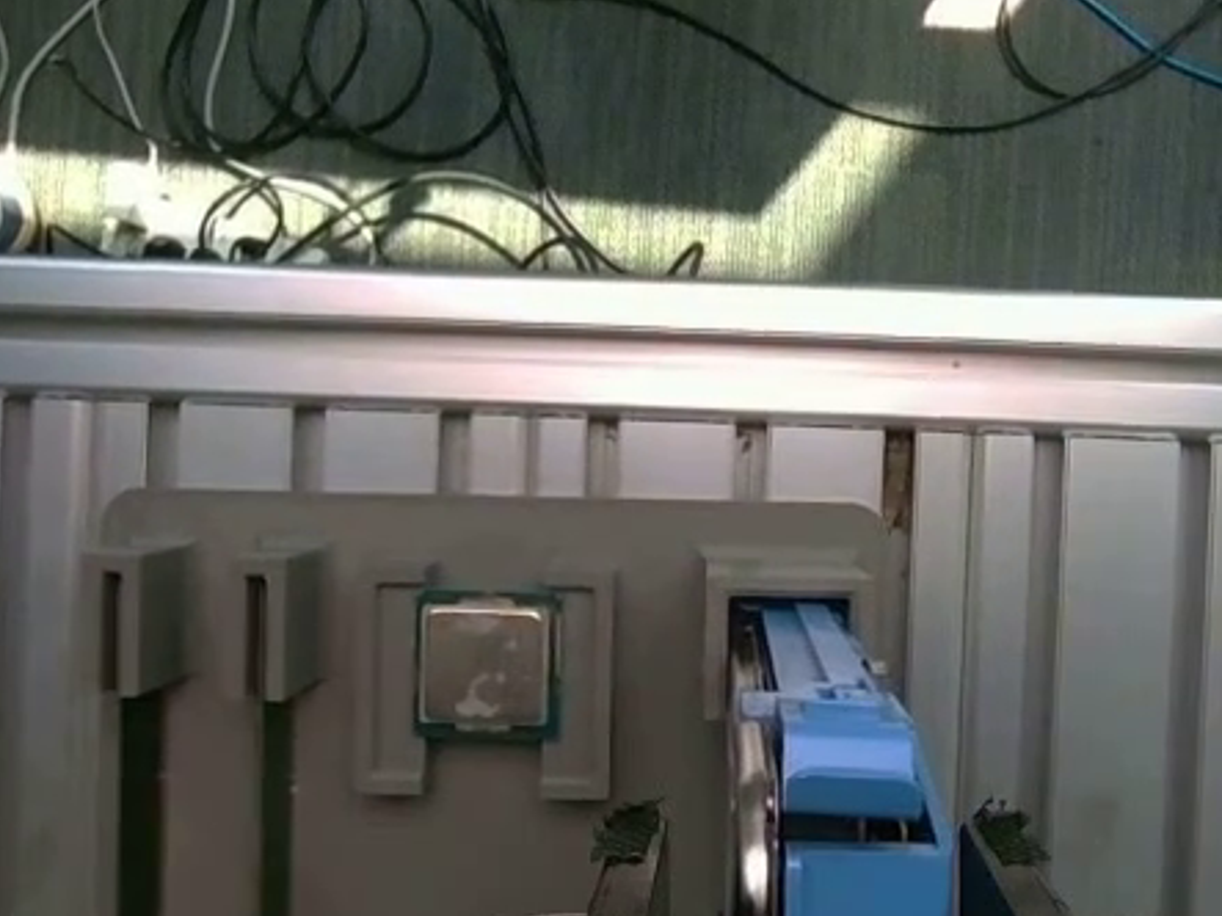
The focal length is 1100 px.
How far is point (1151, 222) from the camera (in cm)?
111.9
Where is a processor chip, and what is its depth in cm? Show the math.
Pixel: (484, 644)
Endpoints: (486, 594), (486, 735)
Size in pixels = 735 − 594 = 141 px
Physical size ≈ 3.6 cm
Distance from the camera = focal length × physical size ÷ size in pixels = 1100 × 3.6 ÷ 141 = 28.1 cm
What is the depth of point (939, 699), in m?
0.292
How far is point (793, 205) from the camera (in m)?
1.123
